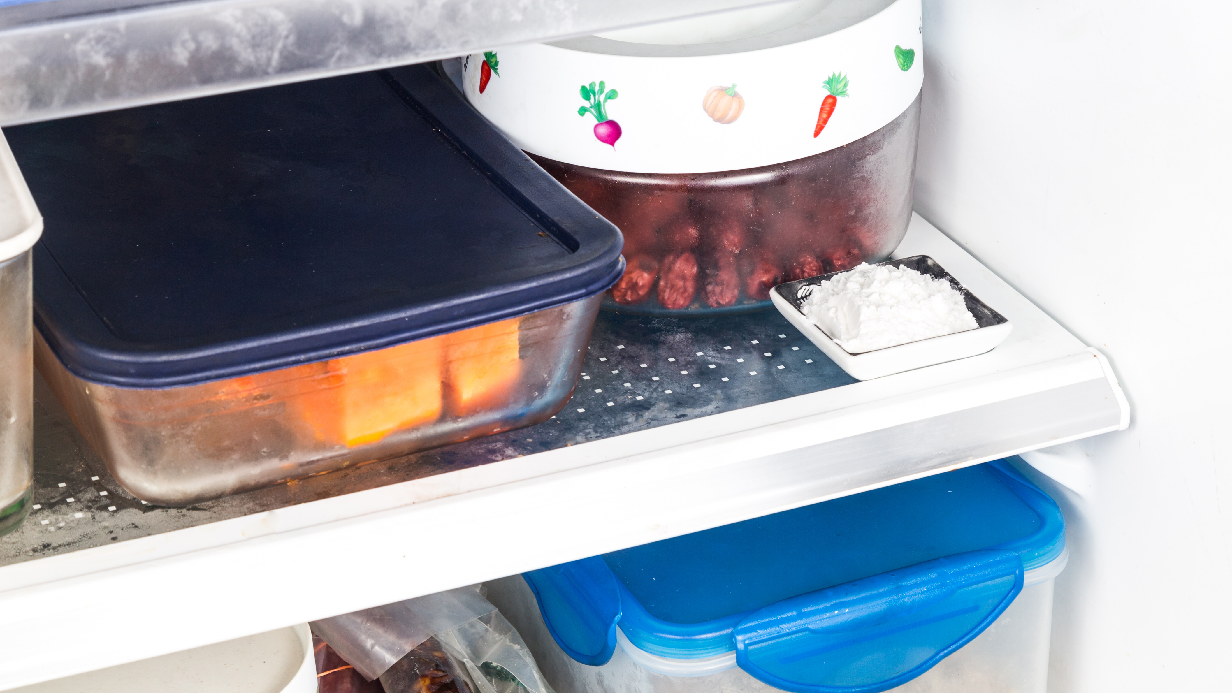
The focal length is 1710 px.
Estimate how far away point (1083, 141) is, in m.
0.564
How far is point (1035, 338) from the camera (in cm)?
58.3
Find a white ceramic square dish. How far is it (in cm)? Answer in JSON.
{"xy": [906, 351], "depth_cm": 55.9}
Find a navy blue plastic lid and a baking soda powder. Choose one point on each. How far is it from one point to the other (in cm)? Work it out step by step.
Navy blue plastic lid: at (291, 228), depth ≈ 52.2 cm
Baking soda powder: at (885, 308), depth ≈ 57.0 cm
Gap across the image ≈ 19.0 cm
Depth gap = 57.0 - 52.2 = 4.8 cm
Distance = √(gap across the image² + depth gap²) = √(19.0² + 4.8²) = 19.6 cm
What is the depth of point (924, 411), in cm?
55.1
